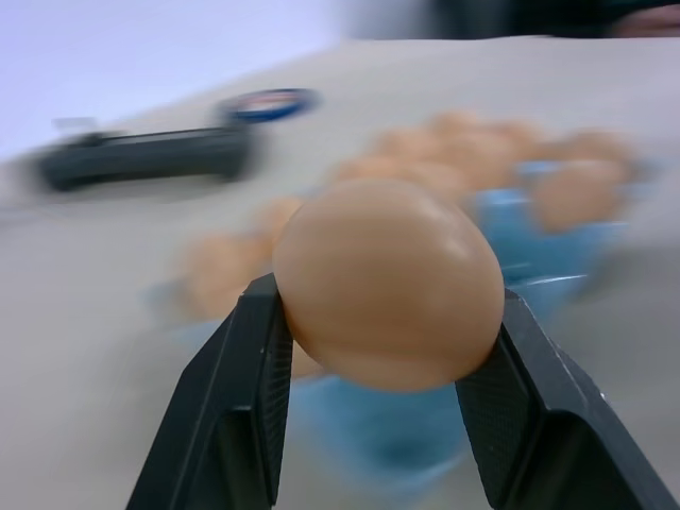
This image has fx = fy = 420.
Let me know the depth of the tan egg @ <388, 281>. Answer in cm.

7.0 cm

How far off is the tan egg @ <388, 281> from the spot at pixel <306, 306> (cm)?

1.6 cm

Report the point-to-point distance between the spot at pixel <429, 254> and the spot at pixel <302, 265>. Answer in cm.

2.2 cm

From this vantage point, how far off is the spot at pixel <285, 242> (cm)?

7.9 cm

